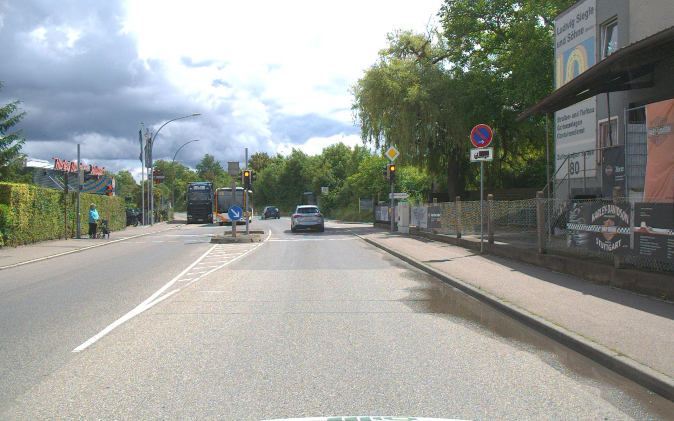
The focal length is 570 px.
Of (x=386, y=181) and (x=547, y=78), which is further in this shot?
(x=386, y=181)

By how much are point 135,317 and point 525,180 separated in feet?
110

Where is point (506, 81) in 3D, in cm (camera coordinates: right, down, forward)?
(876, -643, 3037)

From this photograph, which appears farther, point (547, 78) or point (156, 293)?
point (547, 78)

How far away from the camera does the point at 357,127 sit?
1414 inches

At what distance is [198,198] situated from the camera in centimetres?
5724

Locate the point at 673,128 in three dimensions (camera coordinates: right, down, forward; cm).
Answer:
(554, -125, 948)

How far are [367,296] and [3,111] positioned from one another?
2348 cm

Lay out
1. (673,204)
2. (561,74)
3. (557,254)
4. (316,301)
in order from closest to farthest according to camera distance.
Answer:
1. (316,301)
2. (673,204)
3. (557,254)
4. (561,74)

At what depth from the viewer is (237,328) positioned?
696cm

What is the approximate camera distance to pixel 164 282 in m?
11.2

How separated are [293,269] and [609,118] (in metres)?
12.2

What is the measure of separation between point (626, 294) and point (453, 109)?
2603 cm

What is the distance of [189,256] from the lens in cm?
1727

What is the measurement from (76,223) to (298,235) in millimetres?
10498

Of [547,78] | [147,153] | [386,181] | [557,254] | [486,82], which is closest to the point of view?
[557,254]

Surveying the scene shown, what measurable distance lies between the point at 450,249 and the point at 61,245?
1546 centimetres

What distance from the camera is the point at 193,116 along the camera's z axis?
4611cm

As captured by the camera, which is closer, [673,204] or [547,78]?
[673,204]

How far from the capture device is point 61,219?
24.8m

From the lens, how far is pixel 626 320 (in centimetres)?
682

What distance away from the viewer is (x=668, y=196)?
7.99 meters

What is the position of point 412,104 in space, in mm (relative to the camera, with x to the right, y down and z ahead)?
(3775, -5247, 30496)
